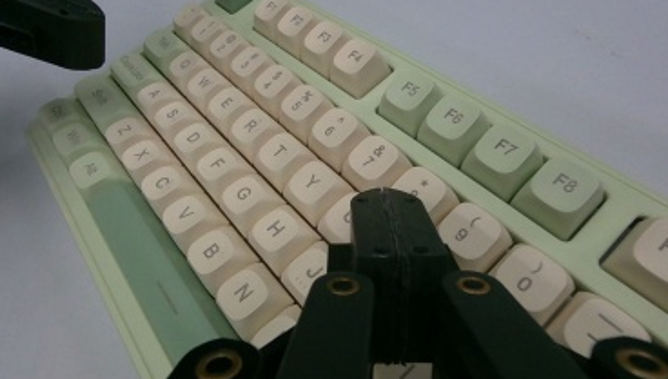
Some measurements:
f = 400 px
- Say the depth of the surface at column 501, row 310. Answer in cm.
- ~5.9 cm
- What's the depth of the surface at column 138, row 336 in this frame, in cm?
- ~12.0 cm
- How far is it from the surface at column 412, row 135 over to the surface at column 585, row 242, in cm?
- ~6.0 cm
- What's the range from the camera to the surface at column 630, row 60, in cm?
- ~17.2 cm
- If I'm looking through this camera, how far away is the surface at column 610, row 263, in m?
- ~0.098 m
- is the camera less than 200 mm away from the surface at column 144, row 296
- Yep
